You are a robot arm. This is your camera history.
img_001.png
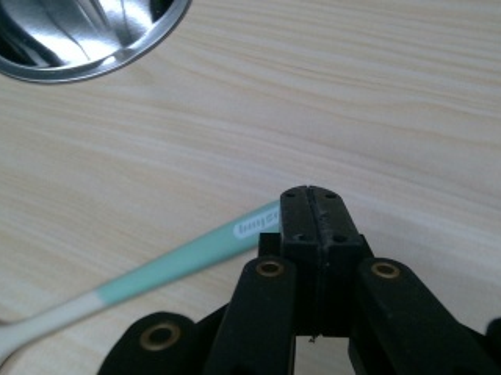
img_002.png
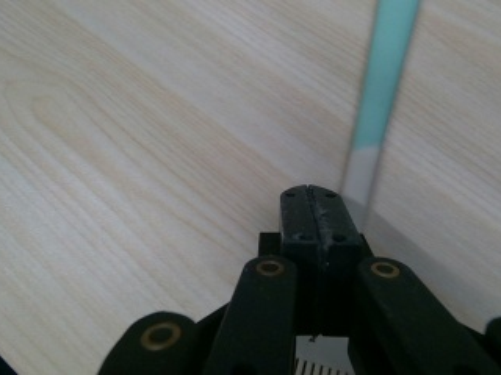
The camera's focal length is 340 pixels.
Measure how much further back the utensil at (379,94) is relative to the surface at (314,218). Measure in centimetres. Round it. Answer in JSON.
{"result_cm": 3}

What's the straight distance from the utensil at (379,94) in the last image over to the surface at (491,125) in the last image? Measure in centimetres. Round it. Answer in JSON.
{"result_cm": 4}

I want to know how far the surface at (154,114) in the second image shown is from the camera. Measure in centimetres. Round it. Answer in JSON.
{"result_cm": 13}

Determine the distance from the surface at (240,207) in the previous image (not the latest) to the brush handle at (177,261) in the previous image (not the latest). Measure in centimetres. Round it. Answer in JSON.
{"result_cm": 4}

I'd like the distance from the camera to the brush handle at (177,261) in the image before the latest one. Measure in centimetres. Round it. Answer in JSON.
{"result_cm": 15}

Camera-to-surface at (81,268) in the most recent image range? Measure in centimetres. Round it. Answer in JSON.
{"result_cm": 12}

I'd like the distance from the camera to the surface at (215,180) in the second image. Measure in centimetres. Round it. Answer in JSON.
{"result_cm": 12}

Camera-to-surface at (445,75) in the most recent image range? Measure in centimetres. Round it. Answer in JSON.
{"result_cm": 12}

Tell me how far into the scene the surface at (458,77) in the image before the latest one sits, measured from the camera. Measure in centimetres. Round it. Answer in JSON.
{"result_cm": 17}

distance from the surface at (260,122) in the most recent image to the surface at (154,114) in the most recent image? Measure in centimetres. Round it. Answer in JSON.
{"result_cm": 4}

